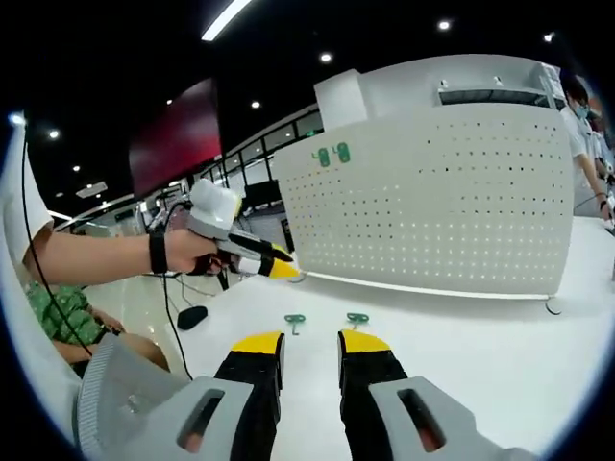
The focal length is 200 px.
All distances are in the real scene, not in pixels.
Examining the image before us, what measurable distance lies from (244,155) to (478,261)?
556.1 cm

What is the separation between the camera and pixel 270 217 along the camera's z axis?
236.3 centimetres

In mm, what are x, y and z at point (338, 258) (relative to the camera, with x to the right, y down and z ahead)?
(71, 55, 512)

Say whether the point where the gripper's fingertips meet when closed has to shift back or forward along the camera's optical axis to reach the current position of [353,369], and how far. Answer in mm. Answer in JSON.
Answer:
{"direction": "back", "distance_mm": 59}

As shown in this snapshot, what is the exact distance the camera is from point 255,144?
459.4cm

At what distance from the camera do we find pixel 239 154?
4.972 meters

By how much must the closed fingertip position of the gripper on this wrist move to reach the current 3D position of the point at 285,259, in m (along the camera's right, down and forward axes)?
(-0.054, -0.016, 0.220)

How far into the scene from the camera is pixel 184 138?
0.584 meters

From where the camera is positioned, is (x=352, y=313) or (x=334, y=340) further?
(x=352, y=313)

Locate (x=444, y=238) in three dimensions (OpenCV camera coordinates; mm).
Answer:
(255, 3, 327)

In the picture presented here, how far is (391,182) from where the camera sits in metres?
0.361

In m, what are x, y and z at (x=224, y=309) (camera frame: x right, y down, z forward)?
(-0.231, 0.194, 0.485)

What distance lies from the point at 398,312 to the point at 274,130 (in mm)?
4701

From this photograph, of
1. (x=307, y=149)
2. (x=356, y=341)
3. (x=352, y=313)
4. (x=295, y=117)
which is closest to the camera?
(x=356, y=341)

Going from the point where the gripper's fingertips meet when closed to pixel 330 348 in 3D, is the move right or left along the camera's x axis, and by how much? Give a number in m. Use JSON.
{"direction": "right", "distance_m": 0.022}

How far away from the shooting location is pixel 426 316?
31.5cm

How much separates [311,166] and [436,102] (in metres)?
2.625

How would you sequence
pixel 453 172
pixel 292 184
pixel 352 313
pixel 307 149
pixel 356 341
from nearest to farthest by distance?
pixel 356 341 < pixel 453 172 < pixel 352 313 < pixel 307 149 < pixel 292 184

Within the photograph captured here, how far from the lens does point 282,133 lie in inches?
158.69

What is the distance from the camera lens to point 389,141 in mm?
332

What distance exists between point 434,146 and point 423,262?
0.755ft

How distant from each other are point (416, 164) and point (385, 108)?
269.4 cm

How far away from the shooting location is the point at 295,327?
38.2 centimetres

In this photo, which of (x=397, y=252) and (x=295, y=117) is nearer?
(x=397, y=252)

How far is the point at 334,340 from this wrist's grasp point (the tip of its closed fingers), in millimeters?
236

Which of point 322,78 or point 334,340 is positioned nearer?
point 334,340

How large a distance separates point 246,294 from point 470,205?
591 mm
